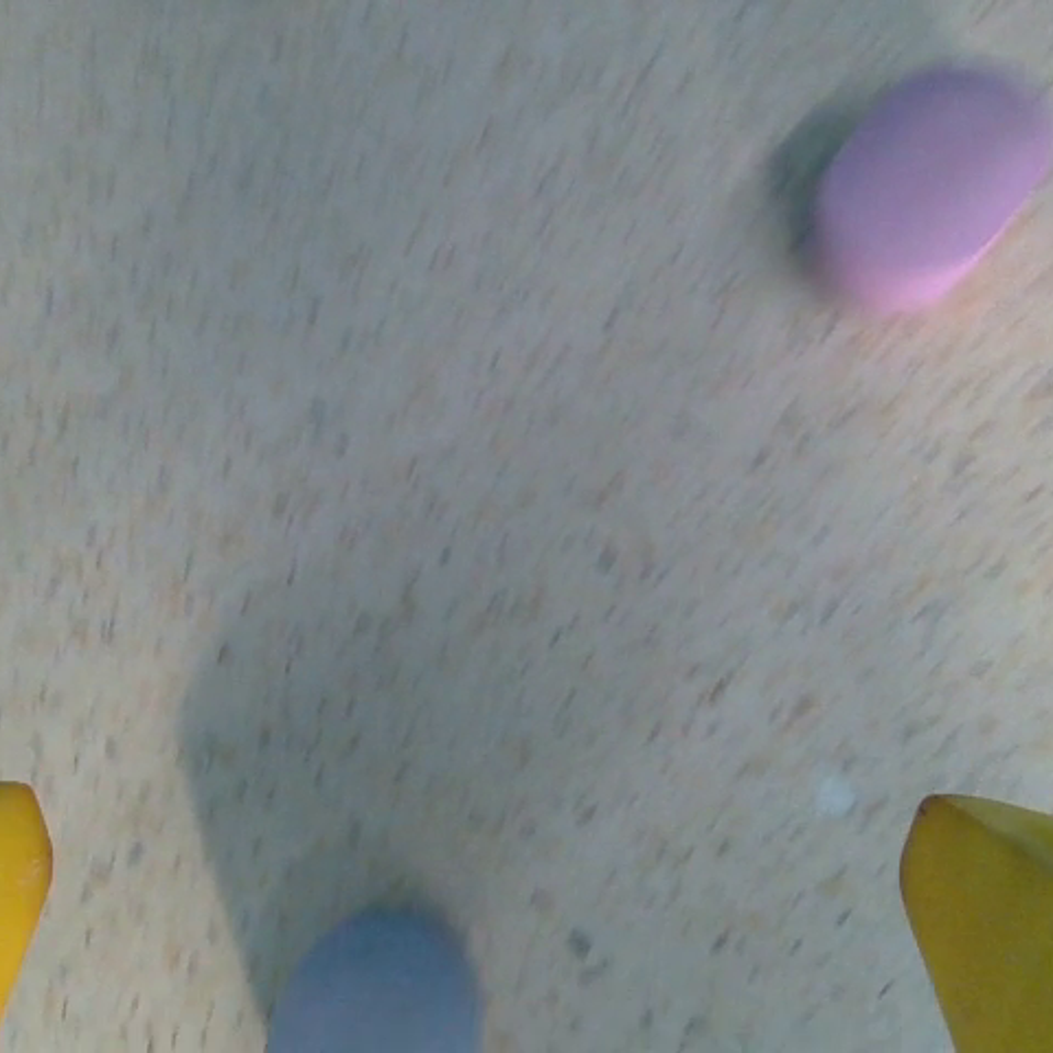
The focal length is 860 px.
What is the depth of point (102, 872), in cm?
20.3
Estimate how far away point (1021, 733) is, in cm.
18.2
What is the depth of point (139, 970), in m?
0.196
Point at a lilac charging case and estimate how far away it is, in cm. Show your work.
Pixel: (931, 176)
Opposite edges: (840, 295), (1009, 76)
Size in the image = sqrt((1009 - 840)^2 + (295 - 76)^2) = 277 px
True size: about 6.0 cm
Depth = focal length * true size / size in the image = 860 * 6.0 / 277 = 18.6 cm
